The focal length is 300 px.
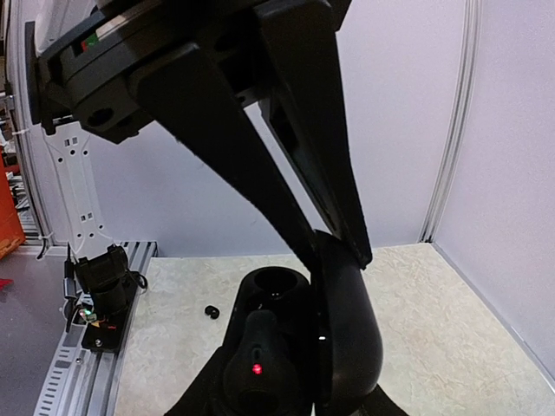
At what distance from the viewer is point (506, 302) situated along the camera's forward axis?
1.600 ft

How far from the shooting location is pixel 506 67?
1.491 ft

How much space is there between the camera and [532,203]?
17.16 inches

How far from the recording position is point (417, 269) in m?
0.63

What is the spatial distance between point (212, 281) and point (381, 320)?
1.085ft

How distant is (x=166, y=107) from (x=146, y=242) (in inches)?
26.51

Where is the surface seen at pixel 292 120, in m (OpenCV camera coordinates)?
(0.004, -0.022, 0.074)

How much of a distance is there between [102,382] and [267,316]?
422mm

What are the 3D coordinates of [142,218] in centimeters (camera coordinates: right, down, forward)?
(-31.8, 2.8, 64.3)

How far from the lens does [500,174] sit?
51.8 cm

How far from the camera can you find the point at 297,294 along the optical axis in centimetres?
9.3

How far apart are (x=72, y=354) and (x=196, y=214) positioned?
401mm

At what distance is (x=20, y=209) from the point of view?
2.372 feet

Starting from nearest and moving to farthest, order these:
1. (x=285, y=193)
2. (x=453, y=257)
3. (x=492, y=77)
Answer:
(x=285, y=193)
(x=492, y=77)
(x=453, y=257)

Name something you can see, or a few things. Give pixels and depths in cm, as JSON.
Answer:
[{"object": "empty socket", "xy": [273, 286], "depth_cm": 10.1}, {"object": "raised charging case", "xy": [286, 347], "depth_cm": 7.2}]

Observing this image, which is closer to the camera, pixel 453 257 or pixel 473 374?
pixel 473 374

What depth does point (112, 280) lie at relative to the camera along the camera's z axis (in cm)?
39.6

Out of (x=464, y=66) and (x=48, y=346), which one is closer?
(x=48, y=346)
